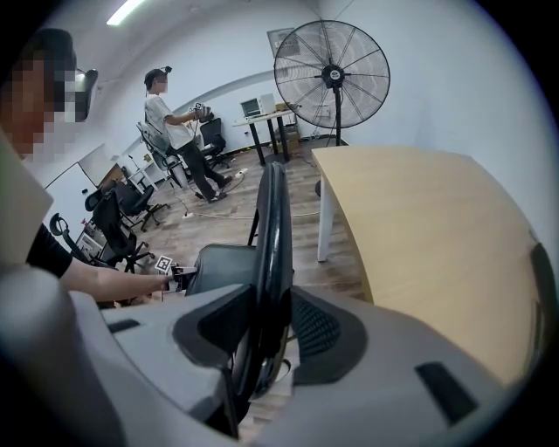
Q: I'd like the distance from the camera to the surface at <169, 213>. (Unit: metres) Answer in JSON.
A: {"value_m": 1.97}
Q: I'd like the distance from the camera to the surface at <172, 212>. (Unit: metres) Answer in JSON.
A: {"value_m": 1.95}
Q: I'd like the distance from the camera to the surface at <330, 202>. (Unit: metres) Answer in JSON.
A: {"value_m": 0.49}
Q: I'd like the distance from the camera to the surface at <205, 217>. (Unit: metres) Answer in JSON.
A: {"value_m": 1.60}
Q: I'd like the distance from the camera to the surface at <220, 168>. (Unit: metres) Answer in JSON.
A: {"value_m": 2.55}
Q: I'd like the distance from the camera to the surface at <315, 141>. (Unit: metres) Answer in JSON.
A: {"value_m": 2.42}
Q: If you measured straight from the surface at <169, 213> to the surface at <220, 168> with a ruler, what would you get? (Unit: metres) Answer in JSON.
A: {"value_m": 1.34}
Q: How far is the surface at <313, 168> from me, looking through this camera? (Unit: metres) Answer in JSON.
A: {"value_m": 1.74}
